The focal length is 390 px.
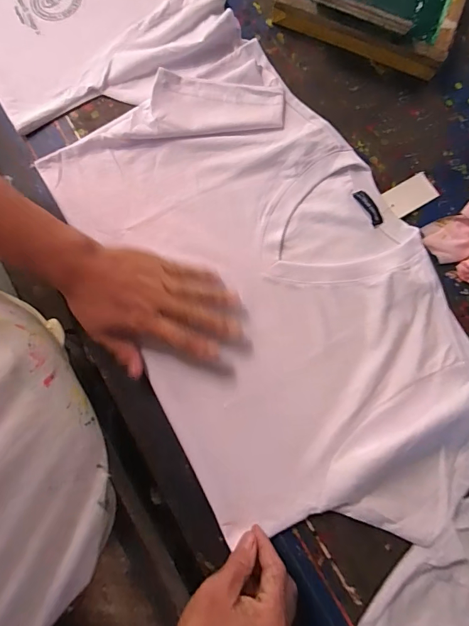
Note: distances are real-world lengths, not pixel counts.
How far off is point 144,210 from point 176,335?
0.169 meters

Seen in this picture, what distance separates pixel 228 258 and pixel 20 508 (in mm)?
305

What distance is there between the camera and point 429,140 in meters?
0.497

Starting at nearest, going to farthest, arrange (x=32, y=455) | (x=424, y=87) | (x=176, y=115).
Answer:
1. (x=32, y=455)
2. (x=176, y=115)
3. (x=424, y=87)

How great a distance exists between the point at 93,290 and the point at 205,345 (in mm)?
131

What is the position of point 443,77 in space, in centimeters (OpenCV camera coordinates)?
(29.1, -33.2, 50.2)

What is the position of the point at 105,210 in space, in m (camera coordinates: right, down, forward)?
(-0.164, -0.132, 0.466)

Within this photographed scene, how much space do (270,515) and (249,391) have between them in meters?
0.125

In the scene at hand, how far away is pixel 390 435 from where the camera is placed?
45.6cm

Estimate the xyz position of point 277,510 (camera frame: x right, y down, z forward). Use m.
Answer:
(0.044, 0.201, 0.450)

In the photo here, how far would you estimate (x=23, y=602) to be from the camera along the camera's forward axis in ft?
0.866

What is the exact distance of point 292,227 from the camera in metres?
0.474

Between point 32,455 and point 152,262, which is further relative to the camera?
point 152,262

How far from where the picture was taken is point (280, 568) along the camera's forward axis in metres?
0.406

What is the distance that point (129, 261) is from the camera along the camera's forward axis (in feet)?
1.358

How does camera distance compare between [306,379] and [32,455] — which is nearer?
[32,455]

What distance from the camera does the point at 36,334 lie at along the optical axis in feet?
1.224

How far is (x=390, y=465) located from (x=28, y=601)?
1.162 ft

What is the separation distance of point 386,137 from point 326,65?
0.437ft

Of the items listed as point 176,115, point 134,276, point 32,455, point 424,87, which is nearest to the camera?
point 32,455

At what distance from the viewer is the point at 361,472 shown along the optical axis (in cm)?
45.3

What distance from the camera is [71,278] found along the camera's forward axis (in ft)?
1.274

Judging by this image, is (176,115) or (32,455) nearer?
(32,455)
